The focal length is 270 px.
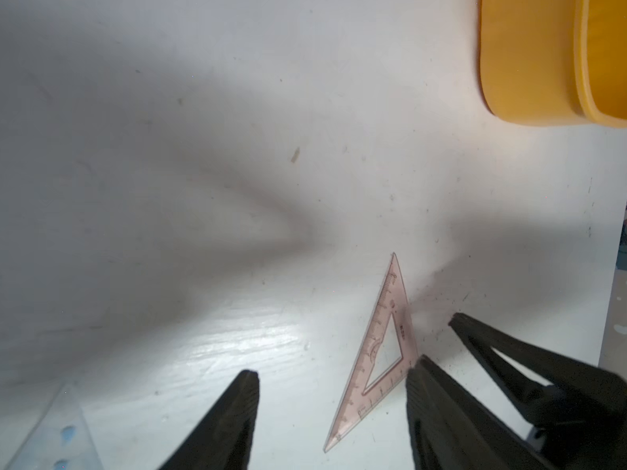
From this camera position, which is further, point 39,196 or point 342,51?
point 342,51

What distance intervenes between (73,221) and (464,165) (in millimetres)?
229

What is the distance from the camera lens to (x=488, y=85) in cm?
18.4

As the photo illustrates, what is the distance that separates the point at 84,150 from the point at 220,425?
0.311ft

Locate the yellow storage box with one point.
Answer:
(533, 58)

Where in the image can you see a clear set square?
[61, 429]

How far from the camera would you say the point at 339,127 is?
142 mm

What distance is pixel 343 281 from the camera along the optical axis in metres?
0.156

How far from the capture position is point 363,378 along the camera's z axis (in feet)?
0.572

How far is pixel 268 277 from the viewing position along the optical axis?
13.4 centimetres

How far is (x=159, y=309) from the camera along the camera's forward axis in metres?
0.114

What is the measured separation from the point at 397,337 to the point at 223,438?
143 mm

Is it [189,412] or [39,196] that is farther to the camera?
[189,412]

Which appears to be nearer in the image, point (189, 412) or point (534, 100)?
point (189, 412)

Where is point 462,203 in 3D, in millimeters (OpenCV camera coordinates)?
(120, -23, 203)

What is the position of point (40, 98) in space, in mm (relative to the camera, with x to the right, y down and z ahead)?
(-86, -41, 91)

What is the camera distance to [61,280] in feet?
0.326

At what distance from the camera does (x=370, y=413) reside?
7.14 inches

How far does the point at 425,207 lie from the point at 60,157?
0.611 feet
